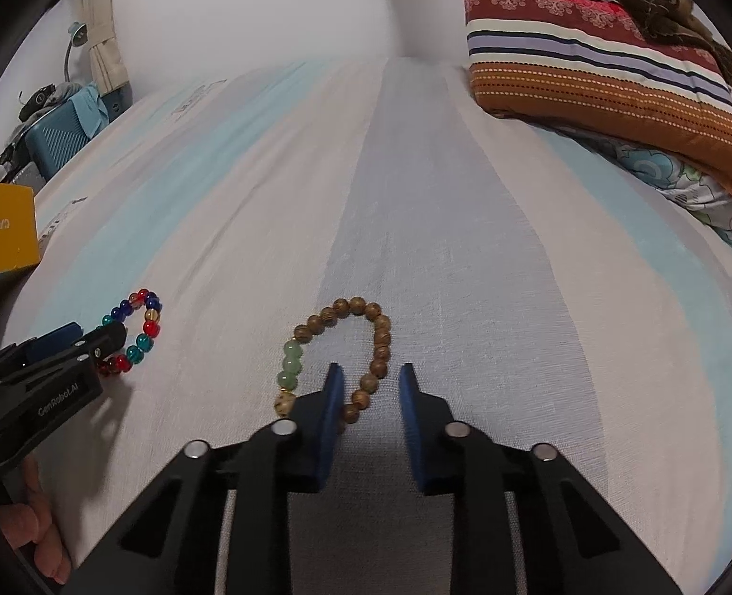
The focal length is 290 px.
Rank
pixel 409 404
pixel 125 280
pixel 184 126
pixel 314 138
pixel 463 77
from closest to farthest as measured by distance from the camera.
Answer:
1. pixel 409 404
2. pixel 125 280
3. pixel 314 138
4. pixel 184 126
5. pixel 463 77

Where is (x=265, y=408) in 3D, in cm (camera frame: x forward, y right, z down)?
(11.4, -4.4, 4.8)

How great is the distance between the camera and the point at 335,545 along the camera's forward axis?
7.9 cm

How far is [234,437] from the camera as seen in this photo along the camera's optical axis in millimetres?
105

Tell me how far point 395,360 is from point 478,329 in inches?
1.84

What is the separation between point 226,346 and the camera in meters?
0.134

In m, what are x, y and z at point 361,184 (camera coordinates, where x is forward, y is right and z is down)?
(0.237, -0.004, -0.097)

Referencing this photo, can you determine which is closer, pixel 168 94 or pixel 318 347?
pixel 318 347

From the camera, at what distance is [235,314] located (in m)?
0.147

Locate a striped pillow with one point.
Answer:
(604, 83)

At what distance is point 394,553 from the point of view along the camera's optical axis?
0.077 m

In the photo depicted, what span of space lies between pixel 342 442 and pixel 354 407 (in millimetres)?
15

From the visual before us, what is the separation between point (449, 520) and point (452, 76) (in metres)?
0.819

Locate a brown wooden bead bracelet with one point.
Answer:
[381,334]

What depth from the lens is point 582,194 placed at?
0.825ft

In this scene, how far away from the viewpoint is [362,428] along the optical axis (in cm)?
11.1

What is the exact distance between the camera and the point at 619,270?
0.559ft

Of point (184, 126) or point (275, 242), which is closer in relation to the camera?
point (275, 242)

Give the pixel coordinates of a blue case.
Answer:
(59, 131)

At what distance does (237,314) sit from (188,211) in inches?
5.86
